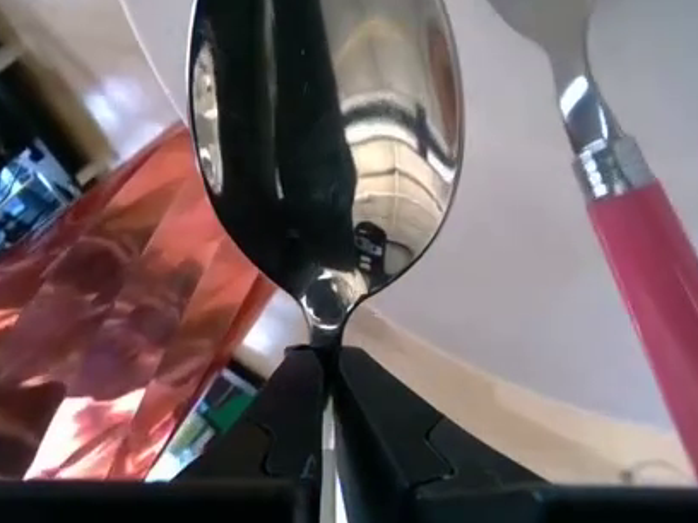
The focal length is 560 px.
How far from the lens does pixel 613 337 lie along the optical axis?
22.2 centimetres

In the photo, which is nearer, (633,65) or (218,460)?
(218,460)

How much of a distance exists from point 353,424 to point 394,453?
0.016 metres

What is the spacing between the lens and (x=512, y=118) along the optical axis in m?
0.171

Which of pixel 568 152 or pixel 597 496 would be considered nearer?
pixel 597 496

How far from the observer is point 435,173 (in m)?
0.101

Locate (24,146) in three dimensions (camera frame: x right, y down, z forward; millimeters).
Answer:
(-256, -92, 409)

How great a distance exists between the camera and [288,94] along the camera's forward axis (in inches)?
3.70

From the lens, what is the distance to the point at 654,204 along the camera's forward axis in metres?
0.107

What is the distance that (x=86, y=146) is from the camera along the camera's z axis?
41.5 cm

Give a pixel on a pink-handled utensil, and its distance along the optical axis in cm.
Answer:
(657, 317), 10.8 cm

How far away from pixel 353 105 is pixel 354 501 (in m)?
0.064

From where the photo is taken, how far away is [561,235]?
19.7 centimetres

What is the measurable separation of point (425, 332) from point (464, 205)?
11.6 centimetres

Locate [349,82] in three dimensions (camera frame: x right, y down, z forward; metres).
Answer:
(0.000, -0.030, 0.095)

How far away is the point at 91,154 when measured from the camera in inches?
16.58

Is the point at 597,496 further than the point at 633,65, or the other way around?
the point at 633,65
